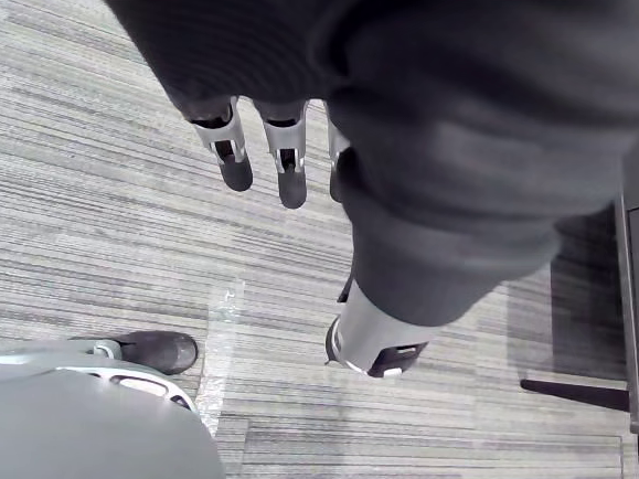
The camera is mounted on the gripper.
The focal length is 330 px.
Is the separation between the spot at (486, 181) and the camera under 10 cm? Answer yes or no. yes
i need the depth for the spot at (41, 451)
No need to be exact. 16 cm
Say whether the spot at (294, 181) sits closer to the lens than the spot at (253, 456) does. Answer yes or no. yes
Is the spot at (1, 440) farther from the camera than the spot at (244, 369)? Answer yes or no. no
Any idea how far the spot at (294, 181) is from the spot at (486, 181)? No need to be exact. 15 cm
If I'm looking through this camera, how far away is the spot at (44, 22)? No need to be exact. 56 cm
